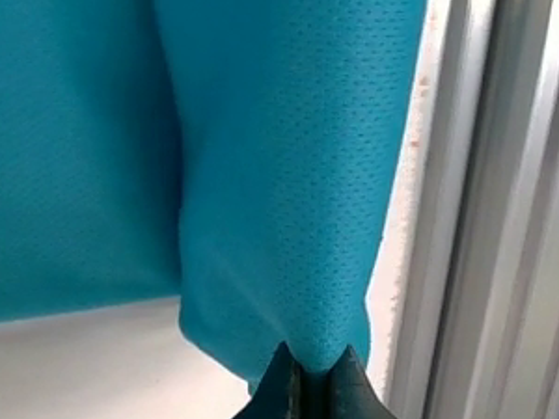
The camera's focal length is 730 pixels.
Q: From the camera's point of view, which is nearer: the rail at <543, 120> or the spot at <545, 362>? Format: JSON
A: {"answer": "rail at <543, 120>"}
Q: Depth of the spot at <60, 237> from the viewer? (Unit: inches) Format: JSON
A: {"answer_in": 6.9}
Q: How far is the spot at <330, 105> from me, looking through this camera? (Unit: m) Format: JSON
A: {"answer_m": 0.117}
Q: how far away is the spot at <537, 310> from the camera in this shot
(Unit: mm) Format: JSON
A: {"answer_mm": 272}
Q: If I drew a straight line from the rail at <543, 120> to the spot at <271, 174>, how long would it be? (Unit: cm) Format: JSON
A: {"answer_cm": 14.5}
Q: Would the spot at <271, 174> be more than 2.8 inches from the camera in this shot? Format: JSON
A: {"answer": true}
